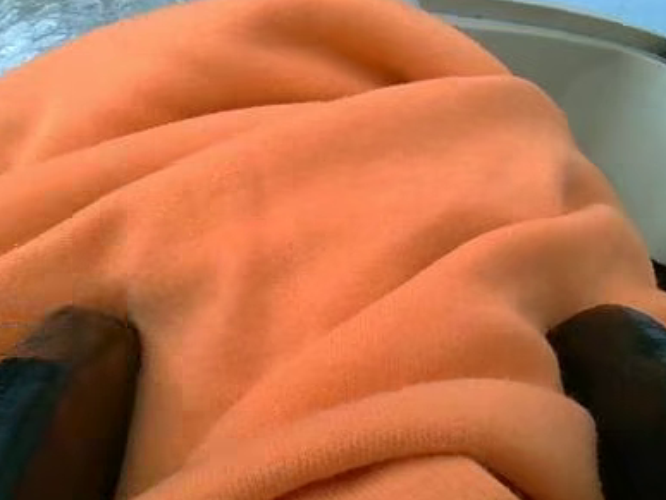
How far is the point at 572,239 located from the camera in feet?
0.340

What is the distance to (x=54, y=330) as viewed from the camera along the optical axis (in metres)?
0.086

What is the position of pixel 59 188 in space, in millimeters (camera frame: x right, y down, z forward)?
(-39, -9, 98)

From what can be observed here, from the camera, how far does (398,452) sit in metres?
0.063

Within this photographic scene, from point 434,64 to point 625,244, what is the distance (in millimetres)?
45

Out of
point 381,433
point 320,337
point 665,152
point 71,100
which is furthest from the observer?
point 665,152

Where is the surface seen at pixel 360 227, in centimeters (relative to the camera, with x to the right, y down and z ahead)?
(0.4, -0.3, 9.6)

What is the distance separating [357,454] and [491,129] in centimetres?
6.8

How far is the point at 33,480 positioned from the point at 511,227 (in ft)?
0.223

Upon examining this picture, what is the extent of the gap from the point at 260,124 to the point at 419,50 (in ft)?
0.129

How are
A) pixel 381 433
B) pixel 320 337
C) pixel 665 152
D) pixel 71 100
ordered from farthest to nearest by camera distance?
pixel 665 152 → pixel 71 100 → pixel 320 337 → pixel 381 433

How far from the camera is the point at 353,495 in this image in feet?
0.201

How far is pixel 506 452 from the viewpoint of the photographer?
6.7 centimetres

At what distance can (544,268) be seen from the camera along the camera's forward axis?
98 mm

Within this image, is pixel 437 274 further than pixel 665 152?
No

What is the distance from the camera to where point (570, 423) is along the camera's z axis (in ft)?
0.253

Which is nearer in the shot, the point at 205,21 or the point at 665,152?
the point at 205,21

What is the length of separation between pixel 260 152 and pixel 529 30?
10.49 inches

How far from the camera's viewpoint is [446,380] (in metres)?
0.077

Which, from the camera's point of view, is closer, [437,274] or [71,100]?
[437,274]

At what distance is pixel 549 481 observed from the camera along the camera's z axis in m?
0.071

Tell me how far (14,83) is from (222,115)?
4.2 cm

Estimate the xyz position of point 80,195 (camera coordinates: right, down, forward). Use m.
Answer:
(-0.036, -0.008, 0.097)
